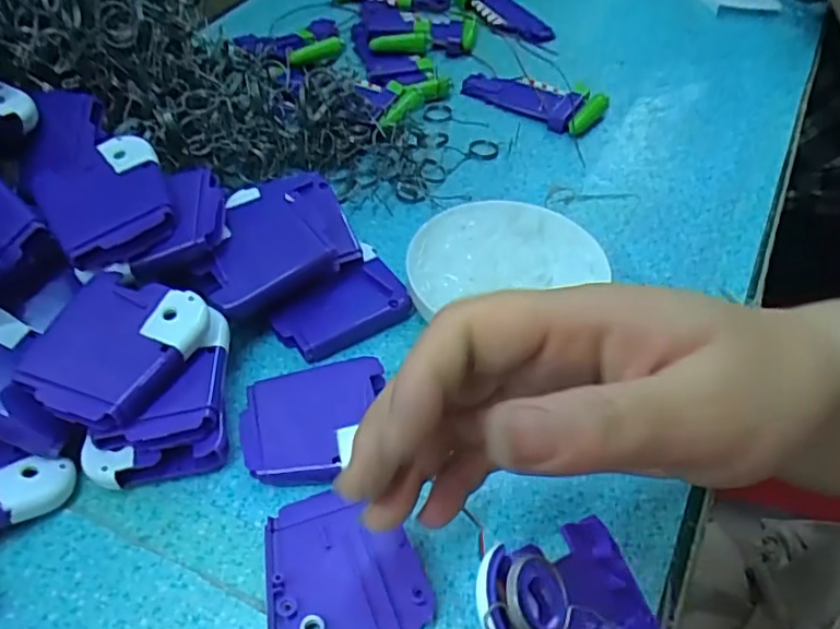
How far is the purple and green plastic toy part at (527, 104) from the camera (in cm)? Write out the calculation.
Opposite edges: (461, 90), (602, 118)
True size ~ 9.3 cm
Size in pixels = sqrt((602 - 461)**2 + (118 - 90)**2) = 144 px
Focal length ~ 630 px
Depth = focal length * true size / size in pixels = 630 * 9.3 / 144 = 40.7 cm
